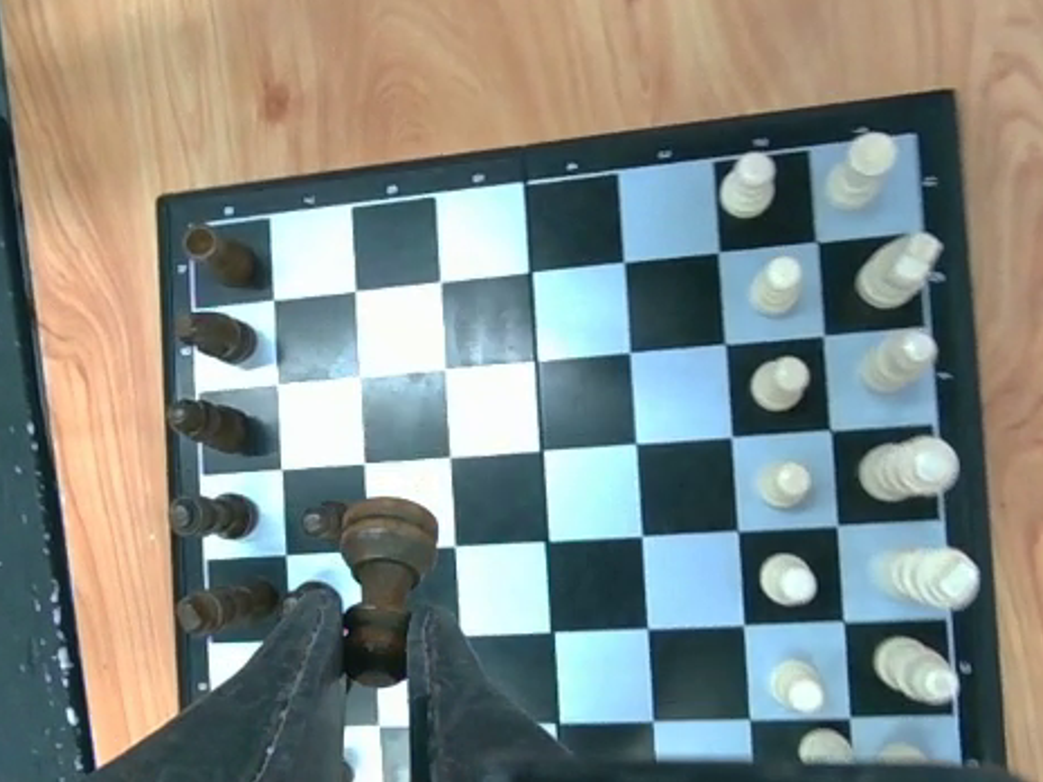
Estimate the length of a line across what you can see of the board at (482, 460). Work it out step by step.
True span ≈ 28.2 cm
Opposite edges: (171, 482), (980, 427)
Apparent span = √((980 - 171)² + (482 - 427)²) = 811 px
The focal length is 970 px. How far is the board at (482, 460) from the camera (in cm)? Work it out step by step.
Depth = focal length × true span / apparent span = 970 × 28.2 / 811 = 33.7 cm
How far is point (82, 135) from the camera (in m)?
0.396
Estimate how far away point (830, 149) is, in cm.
32.1
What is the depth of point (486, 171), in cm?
34.5
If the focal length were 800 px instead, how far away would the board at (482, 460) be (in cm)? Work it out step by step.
Depth = focal length × true span / apparent span = 800 × 28.2 / 811 = 27.8 cm
